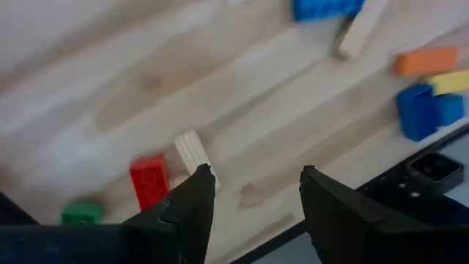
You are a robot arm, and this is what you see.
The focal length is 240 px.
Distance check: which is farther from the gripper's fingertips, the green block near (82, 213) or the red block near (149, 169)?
green block
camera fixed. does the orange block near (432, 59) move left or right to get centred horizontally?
left
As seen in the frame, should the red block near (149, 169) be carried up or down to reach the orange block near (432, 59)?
up
